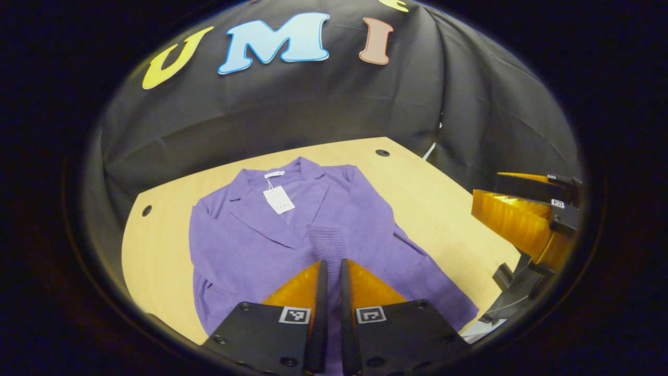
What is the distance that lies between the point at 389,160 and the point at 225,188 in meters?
0.559

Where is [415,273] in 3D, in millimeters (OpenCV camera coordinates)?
(148, 169, 241)

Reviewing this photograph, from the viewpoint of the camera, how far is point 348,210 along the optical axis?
1.212ft

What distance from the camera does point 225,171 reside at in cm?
50.1

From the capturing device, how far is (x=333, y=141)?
66.4 cm

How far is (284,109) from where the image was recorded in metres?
0.498

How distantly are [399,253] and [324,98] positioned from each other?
1.939 ft

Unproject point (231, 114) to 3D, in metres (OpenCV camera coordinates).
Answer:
(-0.346, -0.297, 0.431)

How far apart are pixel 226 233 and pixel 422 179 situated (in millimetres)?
583

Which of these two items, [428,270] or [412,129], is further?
[412,129]

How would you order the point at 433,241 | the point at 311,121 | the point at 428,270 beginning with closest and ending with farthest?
the point at 428,270, the point at 433,241, the point at 311,121

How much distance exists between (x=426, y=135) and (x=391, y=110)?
0.304 metres

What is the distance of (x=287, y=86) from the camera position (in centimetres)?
44.0

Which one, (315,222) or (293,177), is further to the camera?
(293,177)

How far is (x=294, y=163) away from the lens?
508 mm

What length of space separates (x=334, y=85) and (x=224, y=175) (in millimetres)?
530

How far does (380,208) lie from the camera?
348mm

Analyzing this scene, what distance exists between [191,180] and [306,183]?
17.91 inches

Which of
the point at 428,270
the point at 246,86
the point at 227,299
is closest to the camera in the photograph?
the point at 227,299

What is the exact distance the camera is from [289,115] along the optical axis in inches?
20.63

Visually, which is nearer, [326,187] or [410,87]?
[326,187]

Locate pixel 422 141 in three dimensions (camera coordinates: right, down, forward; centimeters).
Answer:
(50.6, -32.4, 81.9)

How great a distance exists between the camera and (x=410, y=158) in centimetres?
61.5
